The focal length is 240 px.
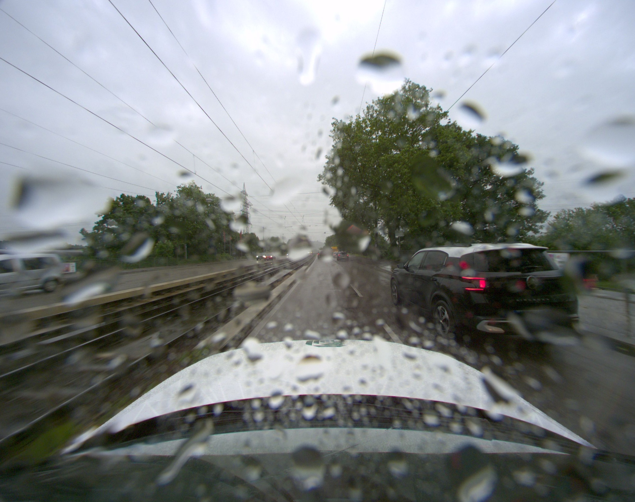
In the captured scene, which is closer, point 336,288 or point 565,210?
point 336,288

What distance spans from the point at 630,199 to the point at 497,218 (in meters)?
37.9

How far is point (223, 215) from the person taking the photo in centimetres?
4802

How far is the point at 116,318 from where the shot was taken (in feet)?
21.2

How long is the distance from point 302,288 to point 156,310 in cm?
509

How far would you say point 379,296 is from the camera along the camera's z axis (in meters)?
7.84

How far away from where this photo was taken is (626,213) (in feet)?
136

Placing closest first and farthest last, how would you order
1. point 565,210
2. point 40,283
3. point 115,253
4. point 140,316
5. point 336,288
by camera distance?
point 140,316
point 336,288
point 40,283
point 115,253
point 565,210

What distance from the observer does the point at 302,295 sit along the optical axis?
27.4 feet

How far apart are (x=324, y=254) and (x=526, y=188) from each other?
1177 inches

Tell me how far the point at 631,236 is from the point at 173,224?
7608cm

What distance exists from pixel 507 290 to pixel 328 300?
5.06 meters

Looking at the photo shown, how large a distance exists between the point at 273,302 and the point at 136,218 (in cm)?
3767

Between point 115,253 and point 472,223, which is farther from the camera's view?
point 115,253

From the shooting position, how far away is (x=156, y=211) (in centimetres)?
3577

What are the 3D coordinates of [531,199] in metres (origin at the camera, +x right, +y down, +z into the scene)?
(25.73, -6.02, 29.18)

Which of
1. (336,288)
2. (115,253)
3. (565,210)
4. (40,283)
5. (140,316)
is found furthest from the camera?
(565,210)

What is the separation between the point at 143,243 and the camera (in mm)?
35701

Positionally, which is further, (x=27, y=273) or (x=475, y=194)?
(x=475, y=194)

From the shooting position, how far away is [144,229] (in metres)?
33.3

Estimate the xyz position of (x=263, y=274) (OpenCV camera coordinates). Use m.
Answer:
(-4.52, 1.93, 18.48)

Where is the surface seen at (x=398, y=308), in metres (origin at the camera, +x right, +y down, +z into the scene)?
(1.98, 1.49, 6.13)

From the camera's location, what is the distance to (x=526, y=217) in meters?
30.6
